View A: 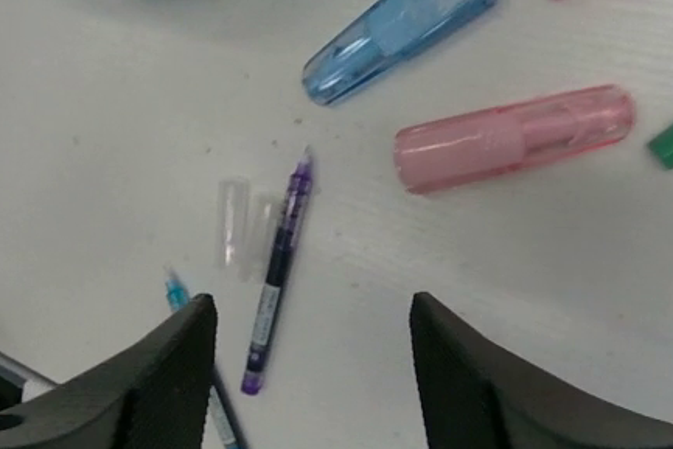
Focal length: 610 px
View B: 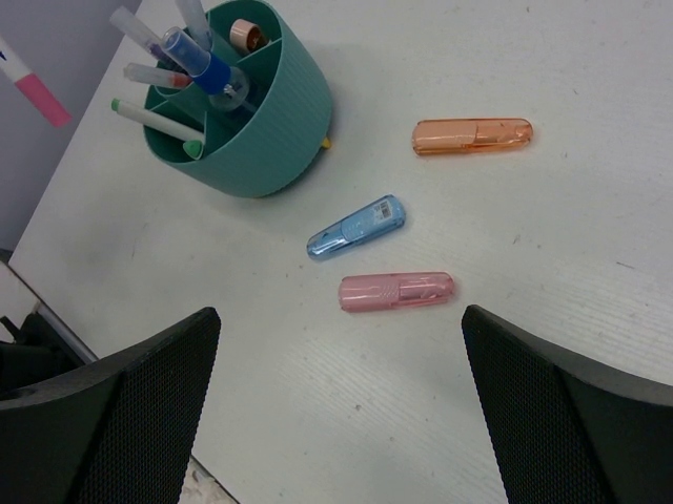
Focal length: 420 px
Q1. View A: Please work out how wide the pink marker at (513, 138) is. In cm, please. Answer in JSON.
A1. {"answer_cm": 2.4}

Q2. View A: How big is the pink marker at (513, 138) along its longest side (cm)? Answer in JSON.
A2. {"answer_cm": 8.6}

